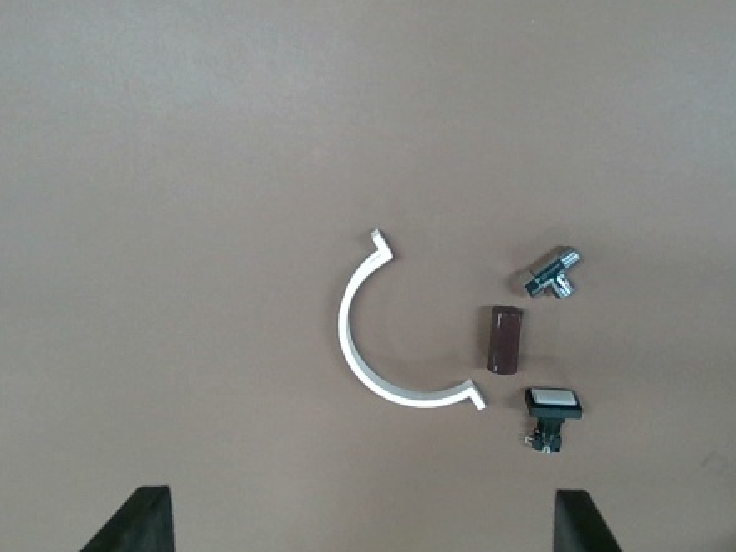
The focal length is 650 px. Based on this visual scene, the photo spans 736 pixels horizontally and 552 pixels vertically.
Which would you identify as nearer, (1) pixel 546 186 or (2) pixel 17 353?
(1) pixel 546 186

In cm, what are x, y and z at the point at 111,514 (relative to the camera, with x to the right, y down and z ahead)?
(-26.9, 25.1, 69.2)

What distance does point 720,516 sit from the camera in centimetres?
65.3

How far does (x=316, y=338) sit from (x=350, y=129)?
202 millimetres

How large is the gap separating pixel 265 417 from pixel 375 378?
0.404ft

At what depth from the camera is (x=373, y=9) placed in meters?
0.572

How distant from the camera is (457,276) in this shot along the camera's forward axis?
617 mm

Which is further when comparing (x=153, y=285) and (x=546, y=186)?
(x=153, y=285)

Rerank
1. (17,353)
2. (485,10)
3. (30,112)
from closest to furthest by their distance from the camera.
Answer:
(485,10), (30,112), (17,353)

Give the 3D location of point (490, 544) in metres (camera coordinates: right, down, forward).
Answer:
(0.130, 0.283, 0.674)

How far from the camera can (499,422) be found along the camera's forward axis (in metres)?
0.645

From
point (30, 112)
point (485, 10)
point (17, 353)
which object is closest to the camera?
point (485, 10)

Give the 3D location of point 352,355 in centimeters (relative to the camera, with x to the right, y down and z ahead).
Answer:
(-1.4, 7.5, 61.6)

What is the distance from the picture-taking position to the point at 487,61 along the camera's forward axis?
57.5 cm

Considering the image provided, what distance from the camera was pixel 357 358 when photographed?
621 mm

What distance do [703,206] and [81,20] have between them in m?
0.592

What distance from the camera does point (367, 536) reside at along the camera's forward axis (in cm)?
68.0

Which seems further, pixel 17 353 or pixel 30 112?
pixel 17 353

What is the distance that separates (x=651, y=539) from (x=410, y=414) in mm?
292

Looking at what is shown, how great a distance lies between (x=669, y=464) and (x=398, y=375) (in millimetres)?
294

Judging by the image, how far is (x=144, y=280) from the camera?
636mm

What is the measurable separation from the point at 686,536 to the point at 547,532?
0.147 metres

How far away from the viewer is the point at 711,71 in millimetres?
564
